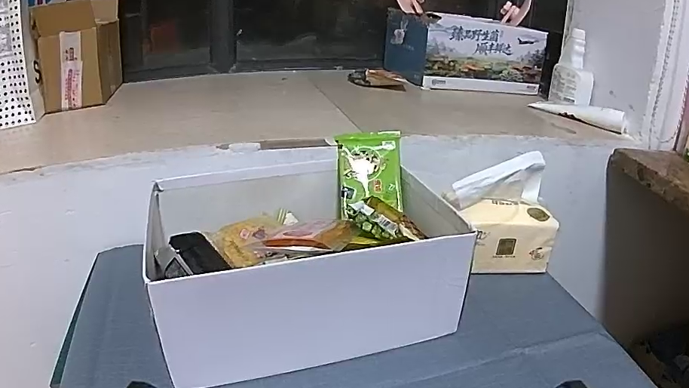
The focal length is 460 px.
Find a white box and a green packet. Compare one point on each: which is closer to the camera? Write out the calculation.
White box: pixel (236, 325), depth ≈ 36.4 cm
Green packet: pixel (369, 158), depth ≈ 54.1 cm
Comparison: 36.4 < 54.1
Answer: white box
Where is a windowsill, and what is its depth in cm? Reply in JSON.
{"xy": [206, 110], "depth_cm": 70.9}
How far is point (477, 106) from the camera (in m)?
0.83
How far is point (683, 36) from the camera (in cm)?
65.2
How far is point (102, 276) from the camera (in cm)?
52.1
